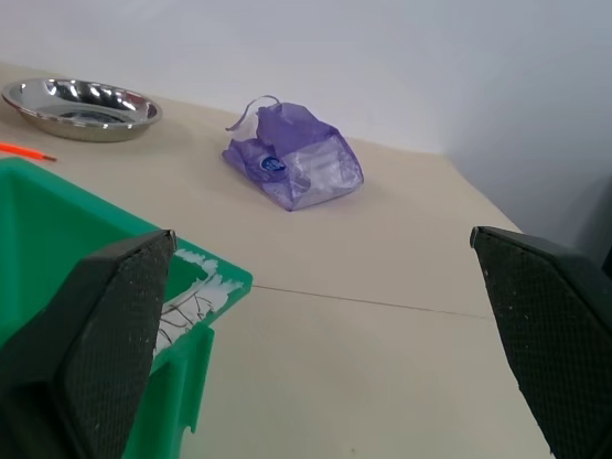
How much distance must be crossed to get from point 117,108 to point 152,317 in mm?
541

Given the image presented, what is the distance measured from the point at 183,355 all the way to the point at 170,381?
0.013 m

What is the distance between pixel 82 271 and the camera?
72 millimetres

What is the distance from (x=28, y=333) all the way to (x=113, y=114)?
0.552 meters

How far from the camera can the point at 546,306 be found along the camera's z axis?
0.245 feet

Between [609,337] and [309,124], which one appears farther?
[309,124]

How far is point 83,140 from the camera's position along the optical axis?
1.574 feet

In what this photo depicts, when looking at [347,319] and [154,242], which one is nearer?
[154,242]

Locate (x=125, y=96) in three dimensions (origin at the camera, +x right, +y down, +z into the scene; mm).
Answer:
(-234, -172, 556)

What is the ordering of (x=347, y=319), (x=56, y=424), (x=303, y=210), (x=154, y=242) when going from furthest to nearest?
(x=303, y=210), (x=347, y=319), (x=154, y=242), (x=56, y=424)

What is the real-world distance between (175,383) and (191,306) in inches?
1.20

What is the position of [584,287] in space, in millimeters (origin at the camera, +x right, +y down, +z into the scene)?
(44, 9, 69)

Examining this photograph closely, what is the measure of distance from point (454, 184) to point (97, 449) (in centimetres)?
68.4

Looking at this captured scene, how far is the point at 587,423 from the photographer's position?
0.066m

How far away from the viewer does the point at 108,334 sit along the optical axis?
0.221 feet

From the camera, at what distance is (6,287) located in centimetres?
21.0

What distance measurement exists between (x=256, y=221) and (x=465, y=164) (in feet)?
1.724

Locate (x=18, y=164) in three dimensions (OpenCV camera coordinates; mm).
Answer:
(-131, -29, 195)

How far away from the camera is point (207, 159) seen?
0.526m

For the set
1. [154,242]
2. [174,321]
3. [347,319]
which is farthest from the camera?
[347,319]

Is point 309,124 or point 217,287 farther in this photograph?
point 309,124

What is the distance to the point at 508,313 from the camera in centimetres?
8.8

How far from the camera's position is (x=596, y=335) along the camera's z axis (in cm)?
6.4
